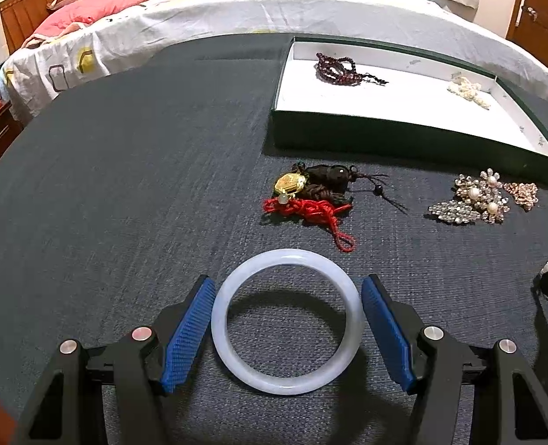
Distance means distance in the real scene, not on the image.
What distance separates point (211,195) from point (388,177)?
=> Approximately 13.1 centimeters.
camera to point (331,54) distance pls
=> Looks like 31.5 centimeters.
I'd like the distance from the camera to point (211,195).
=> I'd estimate 18.6 centimeters.
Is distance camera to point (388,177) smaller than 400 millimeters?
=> Yep
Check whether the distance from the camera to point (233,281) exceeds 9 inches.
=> Nope
